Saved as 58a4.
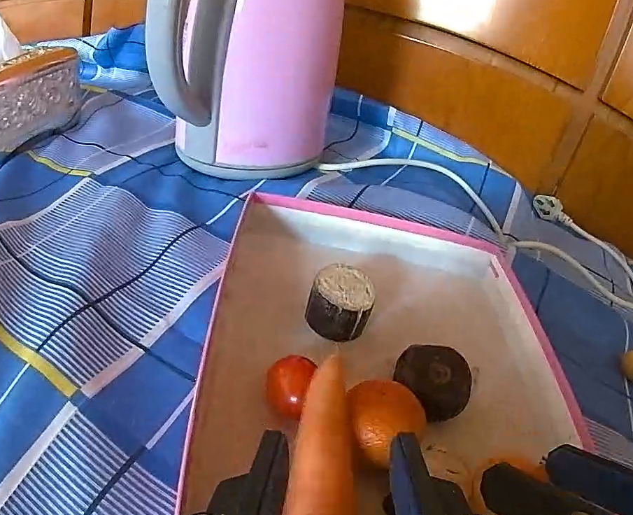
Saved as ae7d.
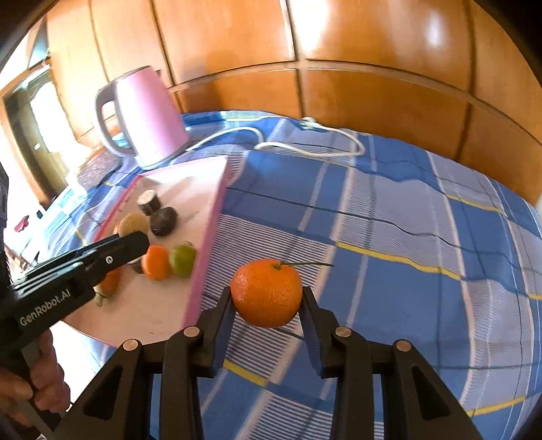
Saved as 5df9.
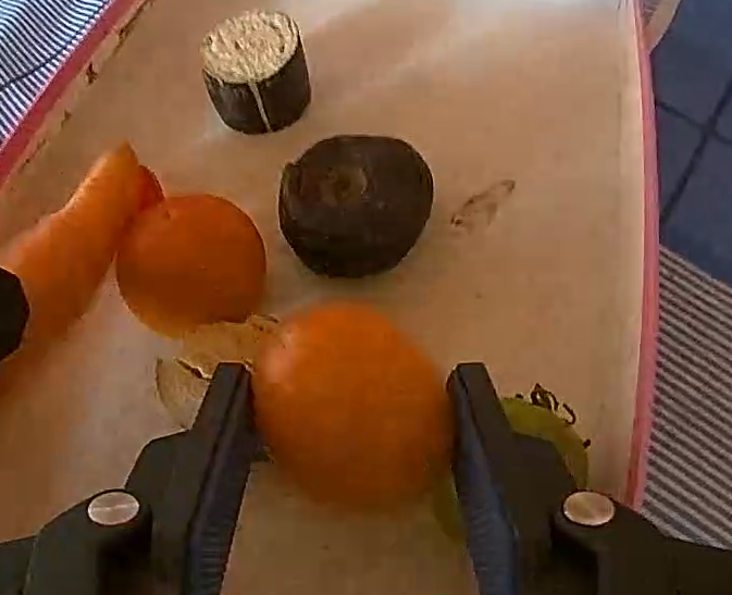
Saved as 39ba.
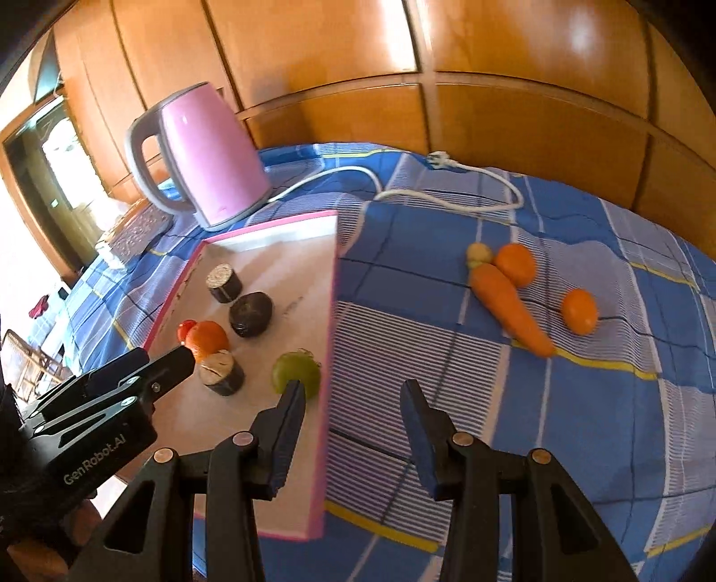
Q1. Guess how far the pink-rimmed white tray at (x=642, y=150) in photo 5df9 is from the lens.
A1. about 16.3 centimetres

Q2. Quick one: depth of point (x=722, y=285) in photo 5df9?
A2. about 17.4 centimetres

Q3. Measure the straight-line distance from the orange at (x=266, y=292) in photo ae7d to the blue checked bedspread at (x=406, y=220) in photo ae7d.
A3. about 21.9 centimetres

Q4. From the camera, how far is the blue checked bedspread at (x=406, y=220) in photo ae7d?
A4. about 21.7 centimetres

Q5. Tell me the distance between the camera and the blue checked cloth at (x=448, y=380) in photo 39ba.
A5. about 17.8 centimetres

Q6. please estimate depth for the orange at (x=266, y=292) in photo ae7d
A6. about 9.6 centimetres

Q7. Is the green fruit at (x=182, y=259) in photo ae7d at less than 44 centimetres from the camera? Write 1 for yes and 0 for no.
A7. 1

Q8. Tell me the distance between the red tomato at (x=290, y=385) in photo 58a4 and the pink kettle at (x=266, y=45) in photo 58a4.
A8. about 25.5 centimetres

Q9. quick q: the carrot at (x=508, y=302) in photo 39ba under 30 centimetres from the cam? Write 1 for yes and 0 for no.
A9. 1

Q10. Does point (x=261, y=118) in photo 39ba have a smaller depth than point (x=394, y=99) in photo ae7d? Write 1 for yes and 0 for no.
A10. 0

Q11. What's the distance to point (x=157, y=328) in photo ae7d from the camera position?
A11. about 16.9 centimetres

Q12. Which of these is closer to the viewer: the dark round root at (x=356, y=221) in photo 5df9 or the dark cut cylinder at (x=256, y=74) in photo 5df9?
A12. the dark round root

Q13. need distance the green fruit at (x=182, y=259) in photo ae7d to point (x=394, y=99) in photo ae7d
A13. about 47.3 centimetres

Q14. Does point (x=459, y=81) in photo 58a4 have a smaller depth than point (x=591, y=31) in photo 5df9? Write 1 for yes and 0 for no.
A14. 0

